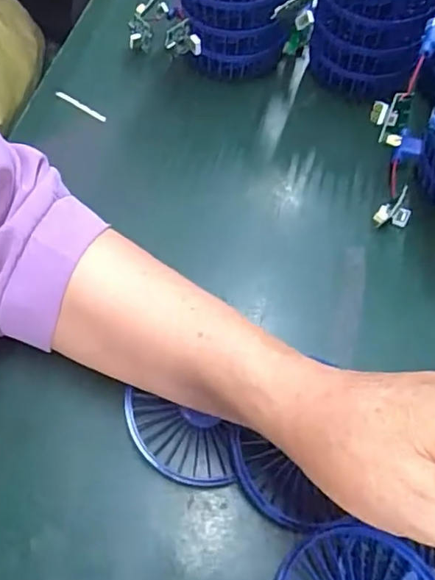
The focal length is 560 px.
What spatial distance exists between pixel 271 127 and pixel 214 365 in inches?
10.14

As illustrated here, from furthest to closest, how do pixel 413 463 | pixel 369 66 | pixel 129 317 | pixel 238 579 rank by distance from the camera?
pixel 369 66, pixel 238 579, pixel 129 317, pixel 413 463

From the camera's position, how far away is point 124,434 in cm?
33.0

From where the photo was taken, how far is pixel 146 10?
0.45m

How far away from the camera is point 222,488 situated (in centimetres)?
31.9

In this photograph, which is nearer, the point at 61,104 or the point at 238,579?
the point at 238,579

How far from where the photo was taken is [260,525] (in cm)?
31.3

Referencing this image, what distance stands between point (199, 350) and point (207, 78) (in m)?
0.29

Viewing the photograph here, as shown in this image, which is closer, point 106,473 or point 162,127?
point 106,473

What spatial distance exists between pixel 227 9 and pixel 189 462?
31.0 cm

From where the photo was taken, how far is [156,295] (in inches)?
10.66

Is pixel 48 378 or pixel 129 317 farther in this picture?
pixel 48 378

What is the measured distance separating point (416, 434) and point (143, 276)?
0.460 ft

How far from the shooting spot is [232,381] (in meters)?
0.24

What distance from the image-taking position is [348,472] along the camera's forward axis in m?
0.21

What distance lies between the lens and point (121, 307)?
0.27m

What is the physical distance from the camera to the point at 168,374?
0.887 ft

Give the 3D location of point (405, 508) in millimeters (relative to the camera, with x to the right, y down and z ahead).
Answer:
(63, 73, 203)

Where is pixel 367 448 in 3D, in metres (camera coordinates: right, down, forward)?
(0.053, 0.055, 0.210)

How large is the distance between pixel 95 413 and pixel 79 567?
3.05 inches

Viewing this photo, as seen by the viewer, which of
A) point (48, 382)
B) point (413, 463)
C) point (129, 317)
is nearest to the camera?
point (413, 463)

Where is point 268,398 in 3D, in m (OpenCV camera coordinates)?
(0.020, 0.043, 0.234)

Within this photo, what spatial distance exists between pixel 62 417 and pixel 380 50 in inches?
13.07
